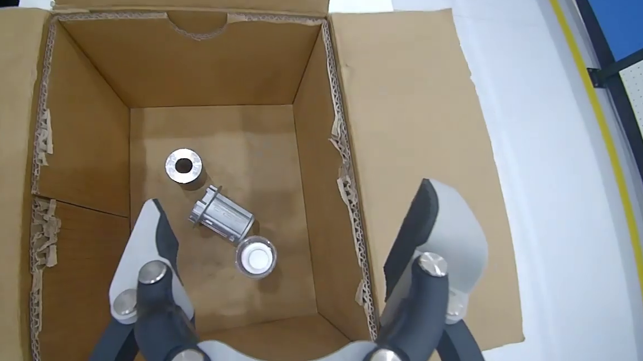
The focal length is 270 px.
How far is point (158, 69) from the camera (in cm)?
28.2
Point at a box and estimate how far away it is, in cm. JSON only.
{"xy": [189, 27], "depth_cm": 23.7}
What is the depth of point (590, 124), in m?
1.470
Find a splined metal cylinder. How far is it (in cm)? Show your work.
Pixel: (182, 165)
Endpoints: (178, 182), (196, 153)
Apparent span = sqrt((196 - 178)^2 + (182 - 153)^2) = 34 px
Actual span: about 3.7 cm
Depth = focal length * actual span / apparent span = 270 * 3.7 / 34 = 29.4 cm
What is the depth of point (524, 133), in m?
1.337
